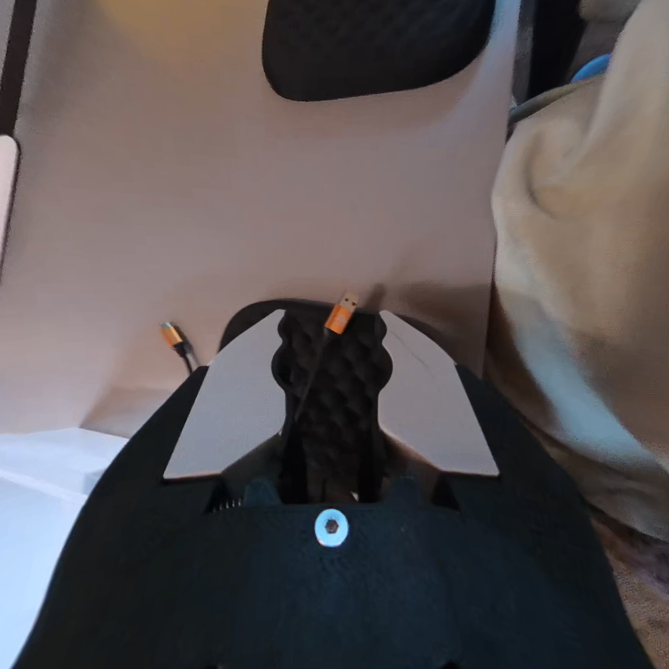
The estimated depth of pixel [87, 272] from the camera is 30 cm.
Relative to the camera, pixel [338, 143] sits at a depth of 23 cm.
Measured from the camera, pixel [229, 432] is 7 cm away.
Of pixel [645, 569] and pixel [438, 3], the camera is closer to pixel [438, 3].
Pixel [488, 250] sits 20 cm from the camera.
From where the picture was taken, pixel [494, 478] is about 6 cm away.
The distance of pixel [87, 272] from pixel [229, 432] is about 35 cm.
